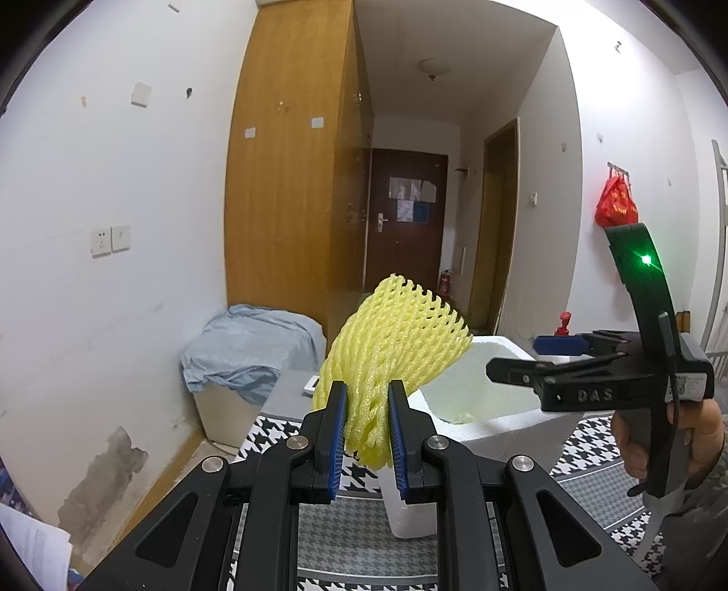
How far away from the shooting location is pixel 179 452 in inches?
38.05

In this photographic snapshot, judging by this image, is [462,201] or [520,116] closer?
[520,116]

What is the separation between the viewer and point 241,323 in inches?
51.46

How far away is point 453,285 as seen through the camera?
3.567m

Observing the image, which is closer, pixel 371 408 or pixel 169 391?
pixel 371 408

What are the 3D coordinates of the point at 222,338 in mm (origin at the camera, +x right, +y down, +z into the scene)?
(-654, 101, 1154)

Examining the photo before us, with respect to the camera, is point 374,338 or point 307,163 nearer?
point 374,338

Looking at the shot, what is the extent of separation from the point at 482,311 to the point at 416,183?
6.381 feet

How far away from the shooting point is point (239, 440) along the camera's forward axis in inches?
43.89

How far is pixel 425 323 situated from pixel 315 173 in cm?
128.0

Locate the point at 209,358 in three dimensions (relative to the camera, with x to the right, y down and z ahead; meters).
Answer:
(-0.645, 0.172, 1.016)

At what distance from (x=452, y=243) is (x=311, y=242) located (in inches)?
113.20

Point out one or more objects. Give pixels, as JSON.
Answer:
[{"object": "white foam box", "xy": [482, 364]}, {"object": "yellow foam net sleeve", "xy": [391, 346]}]

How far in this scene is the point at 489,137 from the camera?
2.139m

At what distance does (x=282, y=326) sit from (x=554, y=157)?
1842 millimetres

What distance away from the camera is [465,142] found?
296.1cm

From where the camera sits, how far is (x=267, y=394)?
1008 millimetres

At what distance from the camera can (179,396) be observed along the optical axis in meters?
1.019
